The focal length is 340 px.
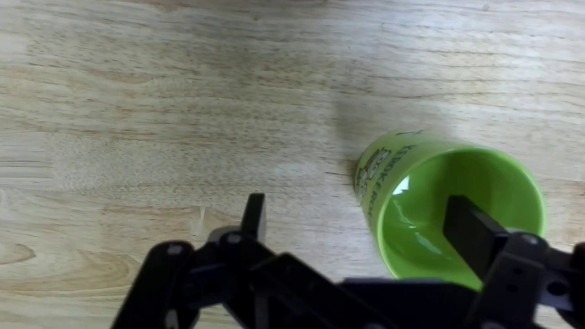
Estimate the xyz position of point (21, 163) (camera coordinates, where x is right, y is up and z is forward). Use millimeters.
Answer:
(-225, 3, 277)

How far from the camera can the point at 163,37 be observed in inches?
9.81

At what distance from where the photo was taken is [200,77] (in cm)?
25.4

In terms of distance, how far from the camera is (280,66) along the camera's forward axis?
0.819 ft

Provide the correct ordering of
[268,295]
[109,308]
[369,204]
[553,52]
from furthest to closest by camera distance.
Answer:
1. [109,308]
2. [553,52]
3. [369,204]
4. [268,295]

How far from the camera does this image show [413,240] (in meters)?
0.243

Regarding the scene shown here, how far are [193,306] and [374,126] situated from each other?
18.8 cm

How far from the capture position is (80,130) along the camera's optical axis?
10.55 inches

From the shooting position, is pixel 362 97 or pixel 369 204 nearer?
pixel 369 204

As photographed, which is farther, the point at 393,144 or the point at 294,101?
the point at 294,101

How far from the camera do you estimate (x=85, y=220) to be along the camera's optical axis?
28.5cm

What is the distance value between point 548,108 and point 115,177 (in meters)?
0.339

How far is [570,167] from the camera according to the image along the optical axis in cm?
25.5

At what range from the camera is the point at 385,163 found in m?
0.199

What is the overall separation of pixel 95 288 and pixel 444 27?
1.171ft

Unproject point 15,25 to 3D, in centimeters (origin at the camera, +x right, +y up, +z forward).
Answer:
(-20.9, 10.6, 25.3)

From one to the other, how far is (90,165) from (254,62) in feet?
0.522

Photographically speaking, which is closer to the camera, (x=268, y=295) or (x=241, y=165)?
(x=268, y=295)

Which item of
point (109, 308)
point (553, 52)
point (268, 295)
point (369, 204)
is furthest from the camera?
point (109, 308)

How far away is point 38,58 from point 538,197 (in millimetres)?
344

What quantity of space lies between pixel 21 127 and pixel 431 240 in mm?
331

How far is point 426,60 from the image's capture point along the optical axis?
0.799 feet

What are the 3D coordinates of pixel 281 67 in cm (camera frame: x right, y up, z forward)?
(-1.0, 7.4, 25.0)
